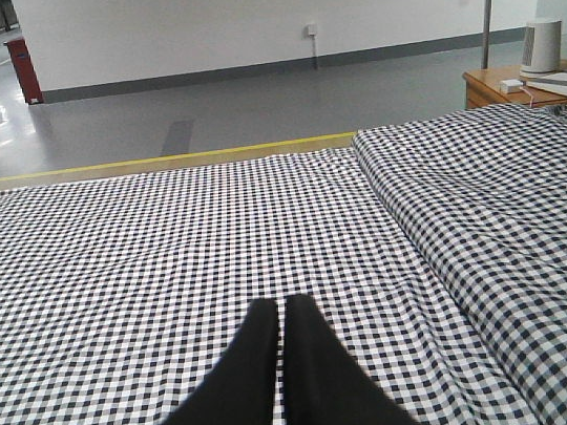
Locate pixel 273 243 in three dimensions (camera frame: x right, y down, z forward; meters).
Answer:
(-0.020, 0.063, 1.036)

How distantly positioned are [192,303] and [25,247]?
1.628ft

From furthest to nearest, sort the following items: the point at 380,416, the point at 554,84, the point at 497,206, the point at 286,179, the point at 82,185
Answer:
the point at 554,84 → the point at 82,185 → the point at 286,179 → the point at 497,206 → the point at 380,416

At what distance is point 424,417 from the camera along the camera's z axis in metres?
0.634

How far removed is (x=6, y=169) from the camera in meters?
3.217

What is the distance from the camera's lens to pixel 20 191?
144.7 centimetres

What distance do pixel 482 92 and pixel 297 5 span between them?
294.0 cm

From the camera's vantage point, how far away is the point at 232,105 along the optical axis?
388.8cm

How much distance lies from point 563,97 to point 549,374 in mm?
1276

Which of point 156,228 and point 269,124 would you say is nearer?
point 156,228

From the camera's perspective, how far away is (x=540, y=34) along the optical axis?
177.3 centimetres

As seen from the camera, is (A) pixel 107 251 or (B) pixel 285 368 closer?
(B) pixel 285 368

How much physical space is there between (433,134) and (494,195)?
1.121 ft

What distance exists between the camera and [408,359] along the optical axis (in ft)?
2.356

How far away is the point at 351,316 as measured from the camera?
0.813m

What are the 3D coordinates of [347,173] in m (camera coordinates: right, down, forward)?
(0.159, -0.097, 1.298)

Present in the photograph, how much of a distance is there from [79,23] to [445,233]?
433.0cm

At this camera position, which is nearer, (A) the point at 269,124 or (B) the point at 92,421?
(B) the point at 92,421

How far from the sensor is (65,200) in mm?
1352

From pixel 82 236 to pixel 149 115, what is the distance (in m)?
2.896

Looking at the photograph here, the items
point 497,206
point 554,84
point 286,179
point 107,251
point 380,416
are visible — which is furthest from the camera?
point 554,84

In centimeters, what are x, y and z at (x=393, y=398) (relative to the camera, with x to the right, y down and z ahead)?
(13.8, 23.5, 66.5)

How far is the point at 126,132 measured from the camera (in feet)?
11.739
